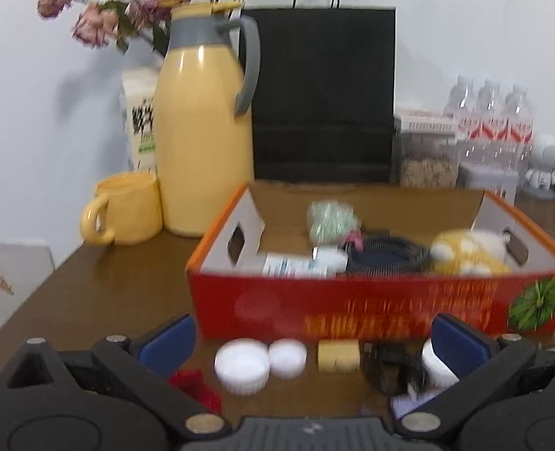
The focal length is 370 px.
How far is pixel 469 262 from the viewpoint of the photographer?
30.8 cm

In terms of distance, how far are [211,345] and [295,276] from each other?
10.1 centimetres

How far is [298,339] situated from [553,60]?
781 millimetres

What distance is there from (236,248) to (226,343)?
0.113 meters

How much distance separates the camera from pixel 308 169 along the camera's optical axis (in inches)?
23.85

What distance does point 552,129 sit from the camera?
24.91 inches

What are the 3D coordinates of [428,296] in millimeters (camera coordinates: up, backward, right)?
(-53, -256, 111)

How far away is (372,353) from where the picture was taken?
0.837ft

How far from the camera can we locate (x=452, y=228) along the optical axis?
0.466 m

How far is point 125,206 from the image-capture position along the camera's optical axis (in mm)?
466

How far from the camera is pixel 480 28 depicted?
0.576 metres

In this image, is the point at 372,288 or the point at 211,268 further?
the point at 211,268

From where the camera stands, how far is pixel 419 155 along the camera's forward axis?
22.49 inches

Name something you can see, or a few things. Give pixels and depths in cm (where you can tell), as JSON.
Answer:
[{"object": "yellow-and-white plush", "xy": [470, 253], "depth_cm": 31.4}, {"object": "small white carton", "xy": [289, 264]}]

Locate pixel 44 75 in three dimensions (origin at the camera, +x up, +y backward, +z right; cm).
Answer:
(33.9, -68.1, -54.7)

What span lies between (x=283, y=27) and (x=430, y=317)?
0.486 m

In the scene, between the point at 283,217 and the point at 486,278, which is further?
the point at 283,217

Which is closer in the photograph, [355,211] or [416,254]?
[416,254]
